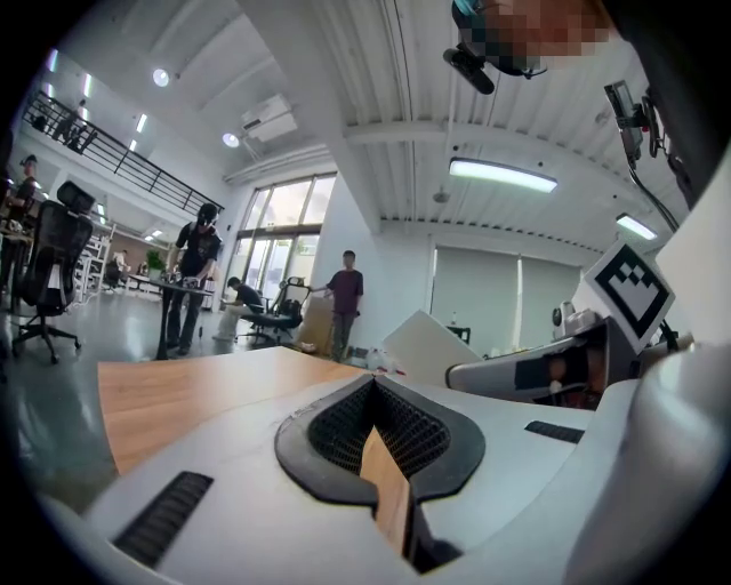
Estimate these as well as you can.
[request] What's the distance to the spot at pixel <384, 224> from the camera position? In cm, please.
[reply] 318.8 centimetres
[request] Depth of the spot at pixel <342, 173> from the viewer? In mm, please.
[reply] 1781 millimetres
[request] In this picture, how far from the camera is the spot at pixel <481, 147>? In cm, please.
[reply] 129.6 centimetres
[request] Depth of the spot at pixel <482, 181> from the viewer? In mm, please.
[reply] 1747 millimetres
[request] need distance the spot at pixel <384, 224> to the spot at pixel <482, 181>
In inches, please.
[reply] 72.9 inches
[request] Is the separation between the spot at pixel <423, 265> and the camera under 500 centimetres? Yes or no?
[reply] yes
